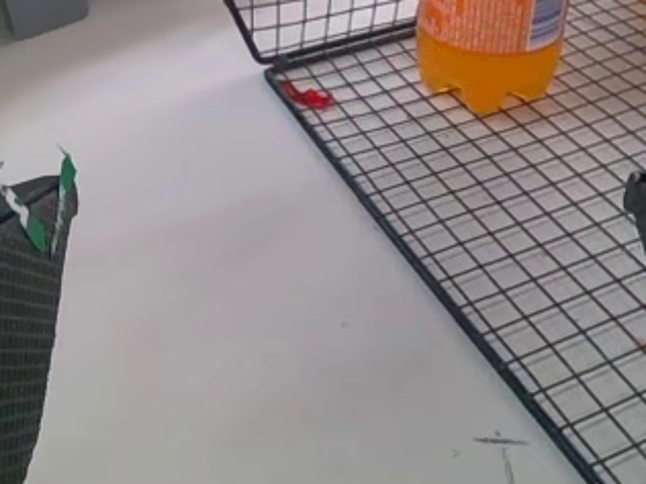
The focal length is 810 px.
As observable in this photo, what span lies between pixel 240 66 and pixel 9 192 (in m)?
0.30

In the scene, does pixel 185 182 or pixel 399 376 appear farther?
pixel 185 182

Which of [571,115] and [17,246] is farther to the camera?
[571,115]

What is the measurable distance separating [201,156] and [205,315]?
86 mm

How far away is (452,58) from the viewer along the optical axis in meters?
0.33

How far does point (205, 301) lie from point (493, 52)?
0.496 feet

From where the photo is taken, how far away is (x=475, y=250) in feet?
0.94

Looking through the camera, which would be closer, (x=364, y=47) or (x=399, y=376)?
(x=399, y=376)

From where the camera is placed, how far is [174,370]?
0.25 metres

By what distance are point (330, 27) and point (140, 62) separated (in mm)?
97

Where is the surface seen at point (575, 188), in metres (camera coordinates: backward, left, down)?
(-0.310, -0.095, -0.021)

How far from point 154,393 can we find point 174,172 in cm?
10.6

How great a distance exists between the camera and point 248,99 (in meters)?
0.36

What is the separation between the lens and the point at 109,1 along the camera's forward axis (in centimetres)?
42.8

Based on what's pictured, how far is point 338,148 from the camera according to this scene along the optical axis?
0.33 m

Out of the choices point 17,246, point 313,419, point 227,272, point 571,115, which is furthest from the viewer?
point 571,115

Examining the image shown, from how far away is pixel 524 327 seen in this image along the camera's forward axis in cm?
26.2

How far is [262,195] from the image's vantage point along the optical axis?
1.018 feet

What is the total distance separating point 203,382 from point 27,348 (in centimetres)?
16.7

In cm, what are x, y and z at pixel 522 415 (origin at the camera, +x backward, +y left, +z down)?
(-23.9, -5.6, 4.9)

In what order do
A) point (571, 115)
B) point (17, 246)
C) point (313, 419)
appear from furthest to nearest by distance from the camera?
point (571, 115) > point (313, 419) > point (17, 246)

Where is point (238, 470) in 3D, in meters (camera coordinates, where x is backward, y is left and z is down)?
(-0.227, 0.023, 0.062)

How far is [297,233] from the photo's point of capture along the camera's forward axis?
11.60 inches
